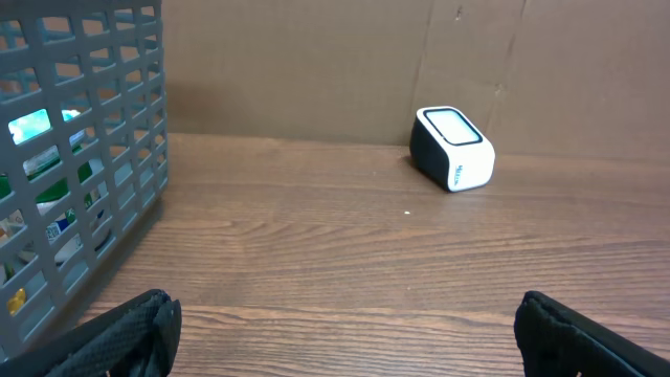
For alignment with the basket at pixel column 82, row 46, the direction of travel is left.
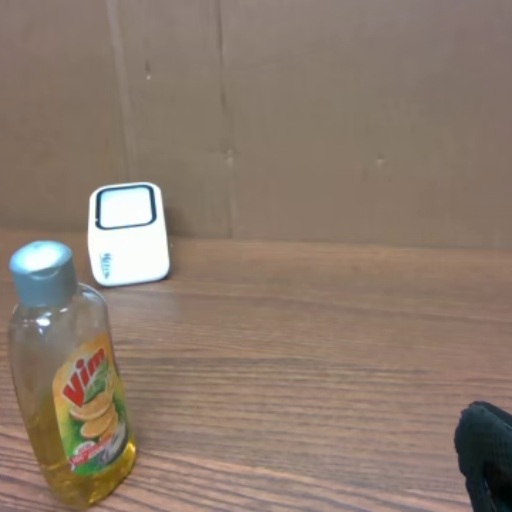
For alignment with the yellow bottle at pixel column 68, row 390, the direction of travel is left.
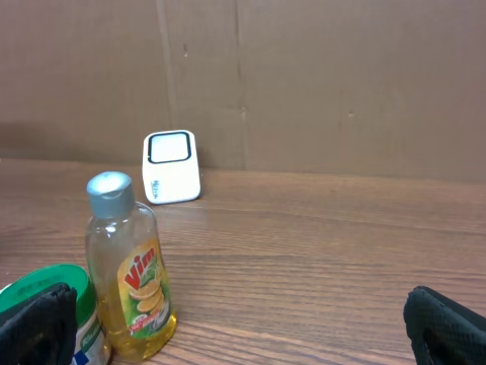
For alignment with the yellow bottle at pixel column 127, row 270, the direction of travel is left.
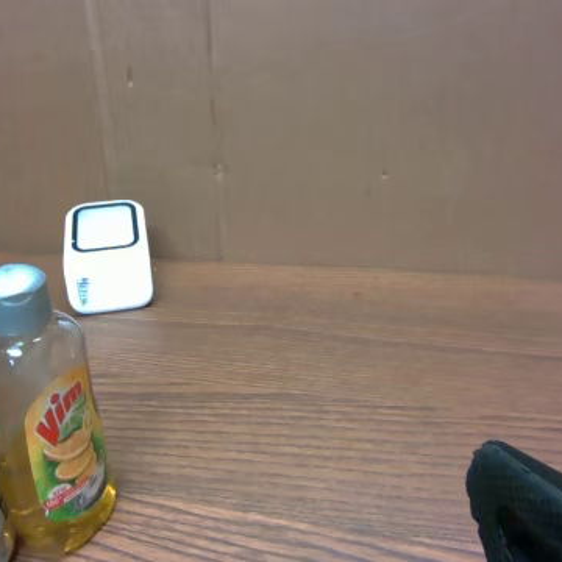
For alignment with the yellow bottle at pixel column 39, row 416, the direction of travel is left.
